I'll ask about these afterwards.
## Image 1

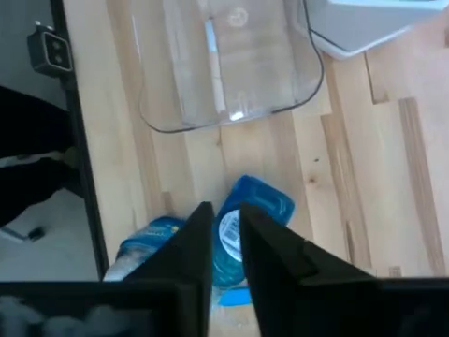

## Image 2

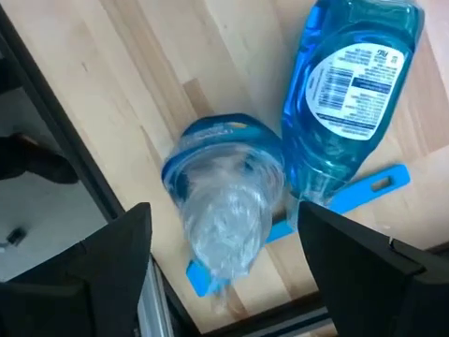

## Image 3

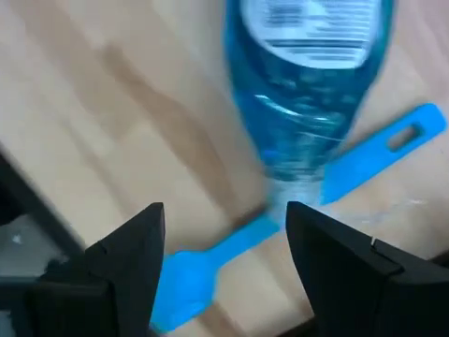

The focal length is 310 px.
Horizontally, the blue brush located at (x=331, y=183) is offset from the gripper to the right.
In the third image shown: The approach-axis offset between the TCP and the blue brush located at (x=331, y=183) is 6.5 cm.
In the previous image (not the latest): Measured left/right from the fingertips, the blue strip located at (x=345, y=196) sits 10.7 cm to the right.
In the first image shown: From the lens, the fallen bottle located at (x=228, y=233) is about 34.4 cm away.
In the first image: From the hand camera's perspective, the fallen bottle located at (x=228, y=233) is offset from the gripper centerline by 13.6 cm down.
